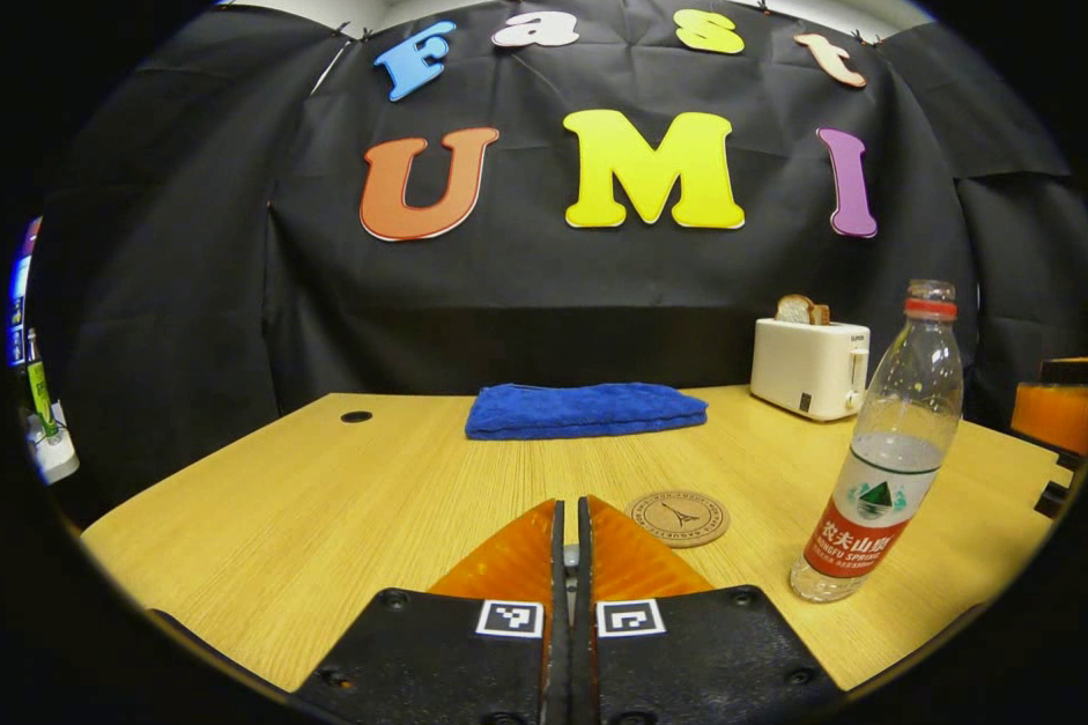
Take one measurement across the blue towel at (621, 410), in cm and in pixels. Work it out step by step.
Actual size ≈ 33.0 cm
Endpoints: (470, 412), (704, 409)
Size in pixels = √((704 − 470)² + (412 − 409)²) = 234 px
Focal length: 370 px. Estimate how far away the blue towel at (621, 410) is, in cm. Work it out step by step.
Distance = focal length × actual size / size in pixels = 370 × 33.0 / 234 = 52.2 cm
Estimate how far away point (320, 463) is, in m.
0.344
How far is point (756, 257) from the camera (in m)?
0.618
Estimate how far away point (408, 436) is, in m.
0.460
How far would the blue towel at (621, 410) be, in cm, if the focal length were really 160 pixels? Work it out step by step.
Distance = focal length × actual size / size in pixels = 160 × 33.0 / 234 = 22.6 cm
